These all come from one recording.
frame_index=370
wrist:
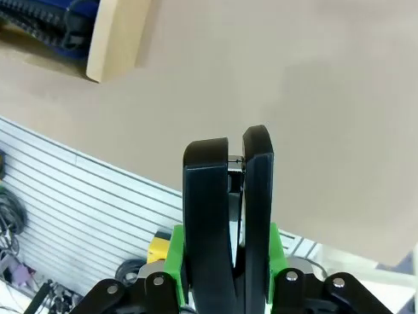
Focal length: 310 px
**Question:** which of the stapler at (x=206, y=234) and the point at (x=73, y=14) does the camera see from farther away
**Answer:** The point at (x=73, y=14).

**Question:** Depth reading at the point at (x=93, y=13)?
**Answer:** 265 millimetres.

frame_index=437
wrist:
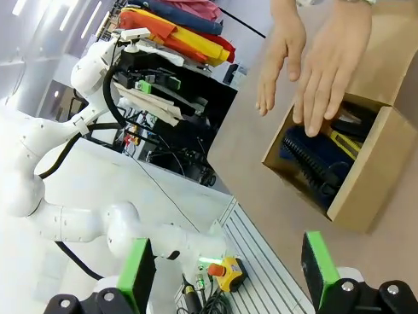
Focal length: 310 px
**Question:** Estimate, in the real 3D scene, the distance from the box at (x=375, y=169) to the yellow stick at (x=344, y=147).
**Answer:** 145 millimetres.

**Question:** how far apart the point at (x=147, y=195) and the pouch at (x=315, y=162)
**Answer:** 1676 millimetres.

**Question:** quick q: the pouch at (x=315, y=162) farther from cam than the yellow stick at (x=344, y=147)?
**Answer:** No.

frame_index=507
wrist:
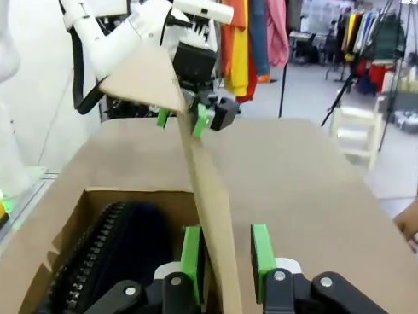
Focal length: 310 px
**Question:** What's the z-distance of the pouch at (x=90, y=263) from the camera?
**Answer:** 232 millimetres.

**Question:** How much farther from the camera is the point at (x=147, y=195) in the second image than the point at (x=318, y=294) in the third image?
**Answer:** 1916 millimetres.

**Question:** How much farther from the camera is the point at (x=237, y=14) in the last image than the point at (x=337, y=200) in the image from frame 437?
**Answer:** 1159 millimetres.

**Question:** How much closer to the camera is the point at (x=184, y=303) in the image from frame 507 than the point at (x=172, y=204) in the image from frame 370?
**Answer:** 512 millimetres.

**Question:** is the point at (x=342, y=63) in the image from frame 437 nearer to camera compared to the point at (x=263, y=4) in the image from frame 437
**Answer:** Yes.

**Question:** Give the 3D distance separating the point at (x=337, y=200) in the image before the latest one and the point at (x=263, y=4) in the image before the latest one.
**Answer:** 3650 millimetres.

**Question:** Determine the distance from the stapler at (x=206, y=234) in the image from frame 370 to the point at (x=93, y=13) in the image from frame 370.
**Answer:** 251 millimetres.

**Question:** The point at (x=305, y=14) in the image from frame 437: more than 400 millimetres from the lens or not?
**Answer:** Yes.

